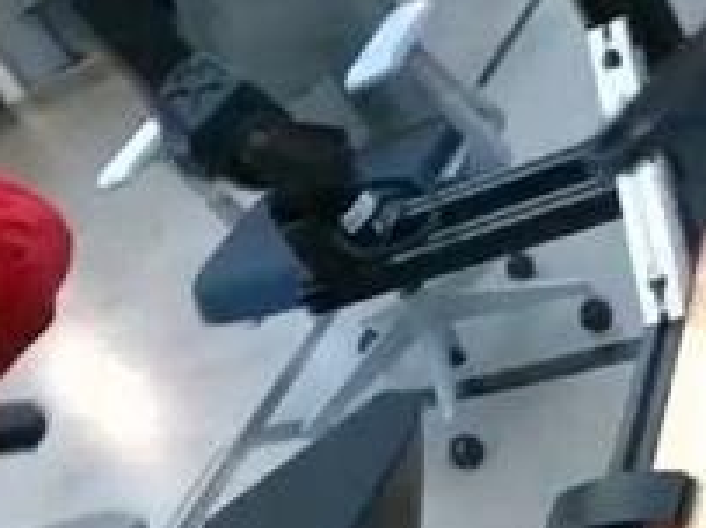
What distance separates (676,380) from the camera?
0.462m

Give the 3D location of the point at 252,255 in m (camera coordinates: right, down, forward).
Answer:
(-0.178, -0.018, 2.128)

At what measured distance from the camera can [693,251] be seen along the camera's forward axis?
53.6 centimetres

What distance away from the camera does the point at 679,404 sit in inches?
17.62

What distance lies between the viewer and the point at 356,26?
6.965ft

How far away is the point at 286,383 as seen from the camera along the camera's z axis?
278.1 centimetres

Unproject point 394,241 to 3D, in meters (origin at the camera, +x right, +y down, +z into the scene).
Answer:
(0.029, -0.014, 0.705)

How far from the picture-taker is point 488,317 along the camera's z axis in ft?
7.891

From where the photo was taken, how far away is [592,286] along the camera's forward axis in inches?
87.61

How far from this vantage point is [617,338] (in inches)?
81.61

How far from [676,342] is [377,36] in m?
1.537

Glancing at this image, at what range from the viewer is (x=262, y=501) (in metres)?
0.080

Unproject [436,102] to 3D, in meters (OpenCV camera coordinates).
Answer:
(0.154, -0.287, 1.986)
